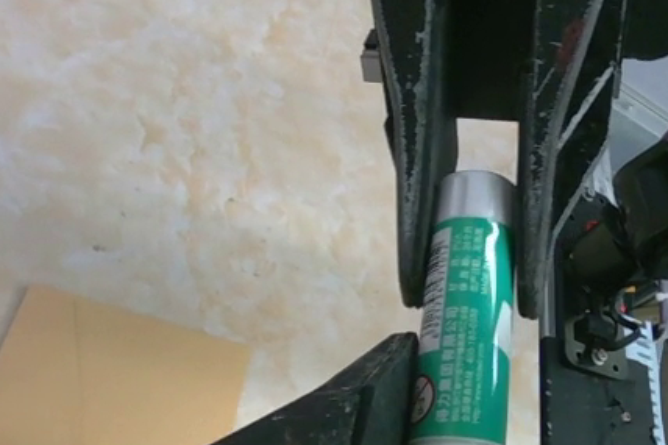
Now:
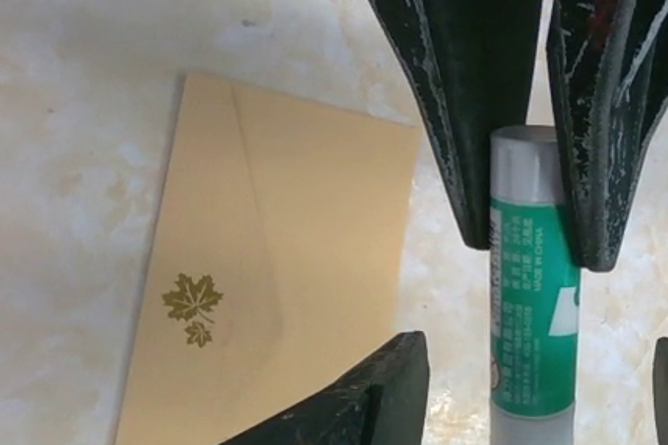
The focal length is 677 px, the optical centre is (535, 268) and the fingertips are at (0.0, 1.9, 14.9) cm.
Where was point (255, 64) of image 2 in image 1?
[99, 283]
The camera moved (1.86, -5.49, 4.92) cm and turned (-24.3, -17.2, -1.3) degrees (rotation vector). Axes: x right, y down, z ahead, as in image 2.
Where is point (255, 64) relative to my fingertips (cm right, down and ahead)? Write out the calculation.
Match in image 1: (99, 283)
Lens distortion: small
Corrected for the turn = (99, 283) rotated by (24.3, 17.2, 1.3) degrees = (328, -11)
Parallax in y = -11 - 64 = -75 px
Pixels from centre = -11 - 268 = -279 px
Depth = (focal length * move down - pixels from centre * move ahead) / parallax = (677 * (-5.49) - (-279) * 4.92) / (-75) = (-3716.73 - (-1372.68)) / (-75) = -2344.05 / (-75) = 31.3 cm
Right of the camera ≈ -13.1 cm
Down from the camera ≈ -9.5 cm
From the fingertips = (right, down, depth) - fingertips = (-13.1, -9.5, 31.3) - (0.0, 1.9, 14.9) = (-13.1, -11.4, 16.4) cm
Between the fingers? no
